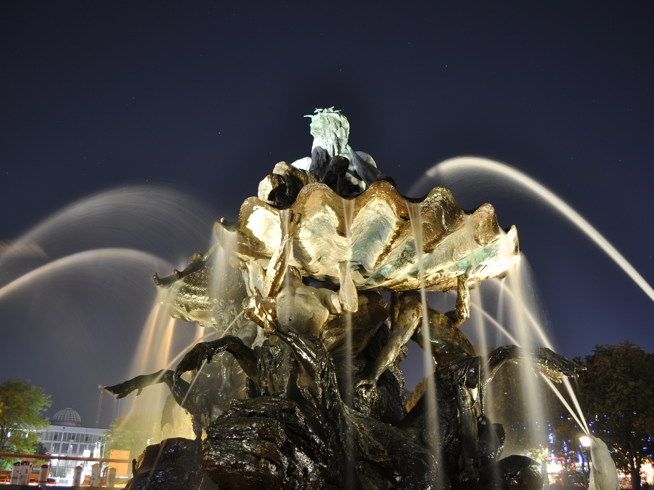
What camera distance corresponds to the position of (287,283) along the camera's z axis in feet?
25.1

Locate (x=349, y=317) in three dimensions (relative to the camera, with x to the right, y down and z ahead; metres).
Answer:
(0.40, 1.31, 8.38)

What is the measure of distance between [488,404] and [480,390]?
22.2 metres

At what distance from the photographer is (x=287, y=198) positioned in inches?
300

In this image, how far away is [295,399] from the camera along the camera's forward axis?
6155 mm

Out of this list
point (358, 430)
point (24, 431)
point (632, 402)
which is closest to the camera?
point (358, 430)

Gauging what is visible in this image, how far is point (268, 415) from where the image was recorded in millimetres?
5208

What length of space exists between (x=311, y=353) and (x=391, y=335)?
79.9 inches

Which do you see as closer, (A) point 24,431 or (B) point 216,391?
(B) point 216,391

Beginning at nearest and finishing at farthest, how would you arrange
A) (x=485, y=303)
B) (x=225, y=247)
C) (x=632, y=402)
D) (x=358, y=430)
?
(x=358, y=430), (x=225, y=247), (x=485, y=303), (x=632, y=402)

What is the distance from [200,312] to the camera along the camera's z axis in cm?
1010

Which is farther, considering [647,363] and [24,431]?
[24,431]

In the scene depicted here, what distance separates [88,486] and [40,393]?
35500 millimetres

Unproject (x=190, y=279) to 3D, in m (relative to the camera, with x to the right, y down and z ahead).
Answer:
(-2.94, 0.74, 9.94)

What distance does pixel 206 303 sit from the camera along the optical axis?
996 centimetres

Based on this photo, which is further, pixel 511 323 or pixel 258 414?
pixel 511 323

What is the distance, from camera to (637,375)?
74.6 ft

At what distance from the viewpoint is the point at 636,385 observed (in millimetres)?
22202

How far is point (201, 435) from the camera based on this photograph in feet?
28.7

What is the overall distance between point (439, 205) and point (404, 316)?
7.19ft

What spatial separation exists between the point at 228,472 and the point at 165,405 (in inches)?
187

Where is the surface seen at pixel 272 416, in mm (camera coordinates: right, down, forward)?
(-619, 1941, 5212)

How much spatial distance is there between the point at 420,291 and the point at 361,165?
3000 mm
